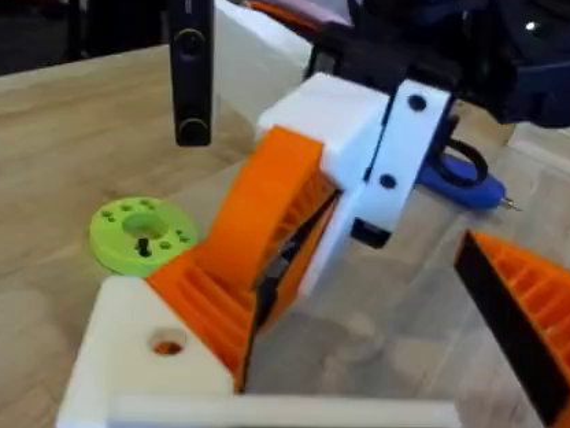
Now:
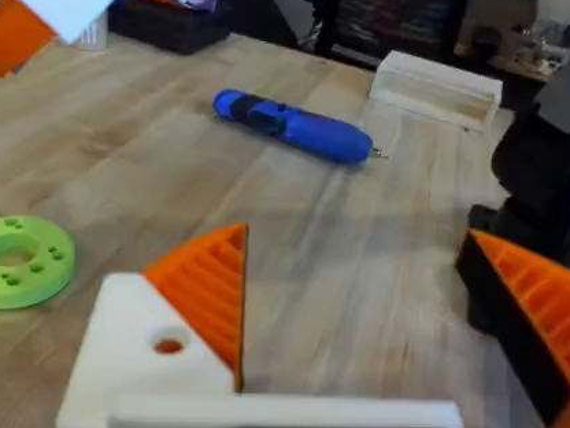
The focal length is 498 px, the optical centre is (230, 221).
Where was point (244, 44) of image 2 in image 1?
hidden
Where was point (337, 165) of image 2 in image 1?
[465, 209]
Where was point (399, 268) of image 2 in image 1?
hidden
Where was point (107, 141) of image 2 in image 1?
[237, 149]
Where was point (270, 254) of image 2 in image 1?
[381, 282]
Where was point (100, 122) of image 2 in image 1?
[234, 131]
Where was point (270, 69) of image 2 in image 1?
hidden
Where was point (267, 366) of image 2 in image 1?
[364, 389]
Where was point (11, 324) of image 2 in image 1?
hidden
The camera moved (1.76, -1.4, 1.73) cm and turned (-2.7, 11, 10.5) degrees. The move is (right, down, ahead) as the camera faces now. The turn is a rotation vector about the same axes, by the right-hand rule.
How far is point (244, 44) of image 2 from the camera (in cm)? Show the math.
In image 1: hidden, so can't triangulate
Depth ≈ 92.8 cm
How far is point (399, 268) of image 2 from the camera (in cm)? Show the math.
In image 1: hidden, so can't triangulate
Depth ≈ 46.0 cm
